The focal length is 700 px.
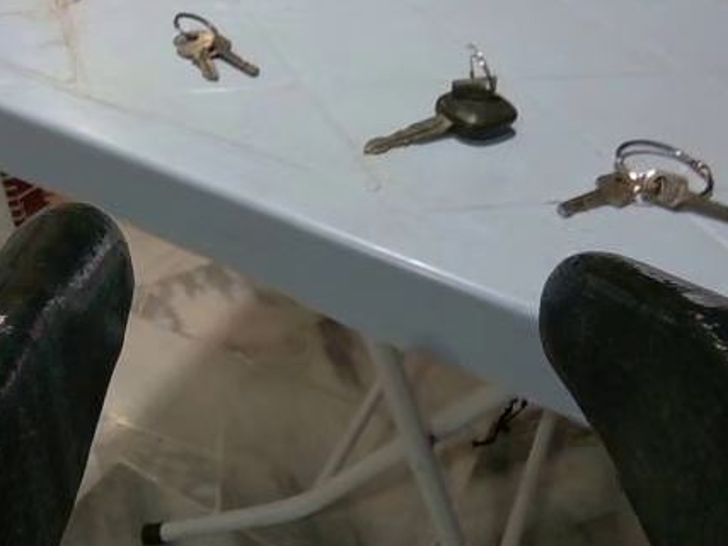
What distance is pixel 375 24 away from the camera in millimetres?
435

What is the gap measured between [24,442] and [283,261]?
226 millimetres

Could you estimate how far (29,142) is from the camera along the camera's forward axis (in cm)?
32.4

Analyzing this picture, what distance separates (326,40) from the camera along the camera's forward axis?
40.9cm

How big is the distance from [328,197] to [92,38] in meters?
0.200

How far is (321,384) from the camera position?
1.142m

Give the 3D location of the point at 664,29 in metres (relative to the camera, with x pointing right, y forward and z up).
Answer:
(0.201, 0.476, 0.164)

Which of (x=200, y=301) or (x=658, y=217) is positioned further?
(x=200, y=301)

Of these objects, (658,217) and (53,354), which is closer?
(53,354)

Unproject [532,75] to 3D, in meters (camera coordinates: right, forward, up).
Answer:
(0.095, 0.397, 0.112)

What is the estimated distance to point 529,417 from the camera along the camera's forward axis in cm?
112.3

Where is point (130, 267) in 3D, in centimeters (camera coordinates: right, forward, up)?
(-3.5, 10.1, 0.1)

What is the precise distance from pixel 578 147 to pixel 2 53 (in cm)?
30.8

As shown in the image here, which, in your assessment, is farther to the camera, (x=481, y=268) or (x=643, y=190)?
(x=643, y=190)

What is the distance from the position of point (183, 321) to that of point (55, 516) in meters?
1.166

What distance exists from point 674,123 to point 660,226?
99 mm

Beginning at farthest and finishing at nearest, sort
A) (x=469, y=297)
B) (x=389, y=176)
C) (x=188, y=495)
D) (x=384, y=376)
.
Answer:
(x=188, y=495)
(x=384, y=376)
(x=389, y=176)
(x=469, y=297)

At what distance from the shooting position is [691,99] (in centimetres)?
39.2

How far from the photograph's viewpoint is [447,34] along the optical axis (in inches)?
17.04

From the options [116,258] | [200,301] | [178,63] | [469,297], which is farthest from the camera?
[200,301]

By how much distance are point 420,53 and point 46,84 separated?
0.210m

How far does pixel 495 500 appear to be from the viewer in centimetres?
100.5

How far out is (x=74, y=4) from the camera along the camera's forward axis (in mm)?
417
